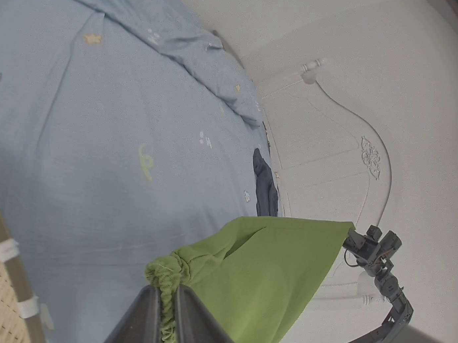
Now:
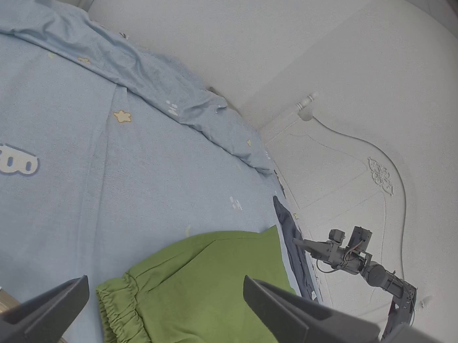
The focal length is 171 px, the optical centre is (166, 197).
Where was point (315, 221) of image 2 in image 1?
[295, 184]
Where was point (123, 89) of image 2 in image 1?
[101, 14]
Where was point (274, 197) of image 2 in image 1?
[256, 149]
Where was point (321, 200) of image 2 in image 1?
[305, 164]
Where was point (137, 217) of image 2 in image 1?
[85, 126]
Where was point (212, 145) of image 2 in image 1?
[195, 81]
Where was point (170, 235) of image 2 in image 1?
[118, 147]
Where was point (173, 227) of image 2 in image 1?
[123, 141]
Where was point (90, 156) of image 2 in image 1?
[49, 70]
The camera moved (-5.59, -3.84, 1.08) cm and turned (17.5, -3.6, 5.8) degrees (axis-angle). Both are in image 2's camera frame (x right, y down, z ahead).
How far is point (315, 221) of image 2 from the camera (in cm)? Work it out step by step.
Match in image 1: (295, 184)
Lens distortion: too large to triangulate
Depth ≈ 76.0 cm
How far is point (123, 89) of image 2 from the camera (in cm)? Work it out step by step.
Match in image 1: (101, 14)
Lens distortion: too large to triangulate
Depth ≈ 32.4 cm
